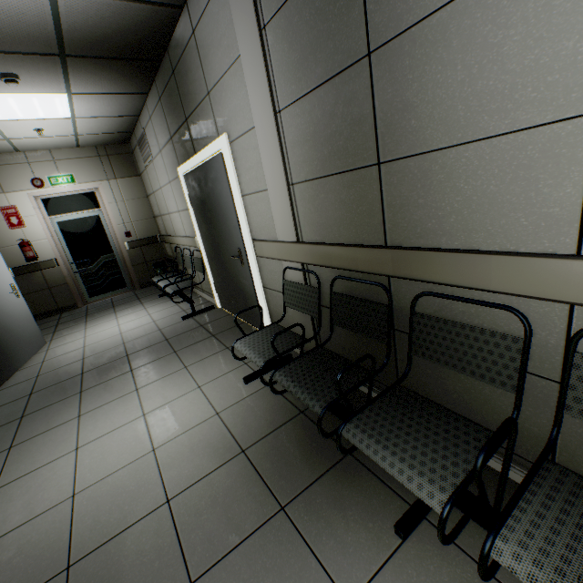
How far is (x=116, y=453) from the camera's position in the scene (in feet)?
7.14

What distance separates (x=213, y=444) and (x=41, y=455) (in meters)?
1.46

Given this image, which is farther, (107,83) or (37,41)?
(107,83)

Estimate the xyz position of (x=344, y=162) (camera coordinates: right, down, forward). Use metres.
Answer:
(0.31, -0.76, 1.72)

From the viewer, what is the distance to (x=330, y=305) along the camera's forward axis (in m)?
2.16

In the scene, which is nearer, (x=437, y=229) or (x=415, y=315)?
(x=437, y=229)

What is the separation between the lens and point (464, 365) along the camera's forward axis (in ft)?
4.60

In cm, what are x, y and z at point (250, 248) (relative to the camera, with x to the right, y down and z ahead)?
(-43, -46, 308)

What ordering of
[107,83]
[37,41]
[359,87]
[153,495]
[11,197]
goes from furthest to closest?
[11,197] → [107,83] → [37,41] → [153,495] → [359,87]

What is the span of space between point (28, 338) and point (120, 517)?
3.93m

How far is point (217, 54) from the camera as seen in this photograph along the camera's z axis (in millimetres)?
2451

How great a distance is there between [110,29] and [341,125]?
270 cm

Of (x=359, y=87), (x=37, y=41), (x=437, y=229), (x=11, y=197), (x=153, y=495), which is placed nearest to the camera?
(x=437, y=229)

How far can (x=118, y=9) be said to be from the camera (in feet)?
8.16

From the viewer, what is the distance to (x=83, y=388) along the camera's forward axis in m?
3.18

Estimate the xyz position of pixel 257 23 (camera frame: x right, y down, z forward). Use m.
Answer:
(-0.22, -1.75, 1.90)

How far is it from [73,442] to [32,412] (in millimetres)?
979

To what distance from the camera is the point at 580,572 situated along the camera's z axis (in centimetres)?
79

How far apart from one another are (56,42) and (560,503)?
469cm

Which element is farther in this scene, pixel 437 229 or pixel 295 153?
pixel 295 153

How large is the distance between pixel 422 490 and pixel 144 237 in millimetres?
7667

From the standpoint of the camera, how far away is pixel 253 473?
1.80m

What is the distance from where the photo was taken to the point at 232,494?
1.69 m
